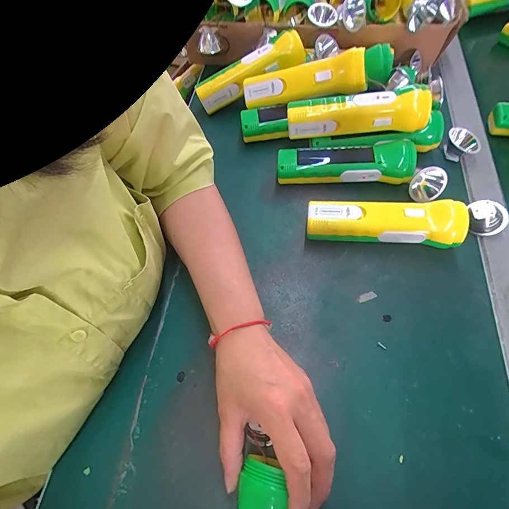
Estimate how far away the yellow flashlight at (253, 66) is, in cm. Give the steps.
Edges: (199, 99), (302, 42)
Real size ≈ 17.2 cm
Size in the image = sqrt((302 - 199)^2 + (99 - 42)^2) = 118 px
Focal length ≈ 330 px
Depth = focal length * real size / size in the image = 330 * 17.2 / 118 = 48.1 cm
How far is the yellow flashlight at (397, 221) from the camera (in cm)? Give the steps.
Edges: (306, 224), (469, 223)
Real size ≈ 18.3 cm
Size in the image = sqrt((469 - 306)^2 + (224 - 223)^2) = 163 px
Depth = focal length * real size / size in the image = 330 * 18.3 / 163 = 37.0 cm
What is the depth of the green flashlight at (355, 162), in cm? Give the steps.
Edges: (277, 162), (416, 162)
Real size ≈ 17.8 cm
Size in the image = 416 - 277 = 139 px
Depth = focal length * real size / size in the image = 330 * 17.8 / 139 = 42.3 cm
